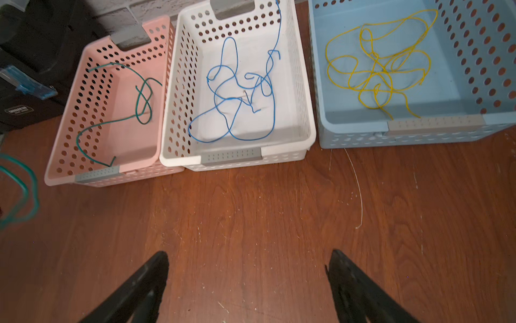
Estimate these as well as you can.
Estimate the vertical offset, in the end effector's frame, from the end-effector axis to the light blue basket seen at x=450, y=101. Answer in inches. Shift 1.6 in up.
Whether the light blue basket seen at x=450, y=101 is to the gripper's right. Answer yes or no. yes
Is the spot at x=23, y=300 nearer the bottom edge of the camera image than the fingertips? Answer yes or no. Yes.
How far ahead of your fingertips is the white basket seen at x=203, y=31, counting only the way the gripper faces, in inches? Around 14.6 in to go.
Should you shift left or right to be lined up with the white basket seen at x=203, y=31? For the white basket seen at x=203, y=31, it's left.
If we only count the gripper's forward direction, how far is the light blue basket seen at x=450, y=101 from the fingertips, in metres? 0.206 m more.
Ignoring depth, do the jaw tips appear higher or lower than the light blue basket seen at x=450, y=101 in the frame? The jaw tips are lower in the frame.
